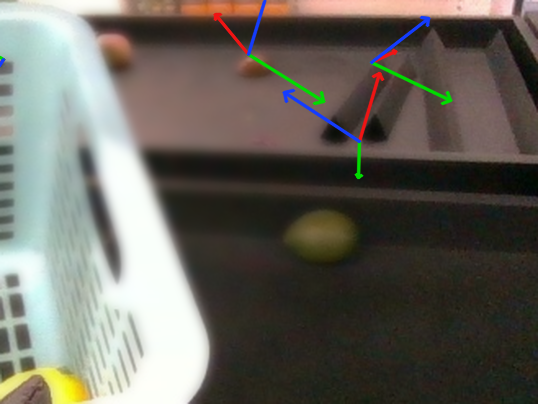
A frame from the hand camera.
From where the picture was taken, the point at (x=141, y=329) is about 24.5 cm away.
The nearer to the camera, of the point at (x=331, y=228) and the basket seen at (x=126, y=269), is the basket seen at (x=126, y=269).
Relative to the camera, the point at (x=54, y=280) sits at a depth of 45.2 cm.
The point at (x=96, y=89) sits 35.4 cm from the camera.
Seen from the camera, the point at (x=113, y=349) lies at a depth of 34.0 cm.
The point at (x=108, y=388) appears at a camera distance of 39.4 cm.
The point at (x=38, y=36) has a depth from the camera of 40.1 cm.
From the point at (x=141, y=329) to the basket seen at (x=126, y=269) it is 3.6 cm.
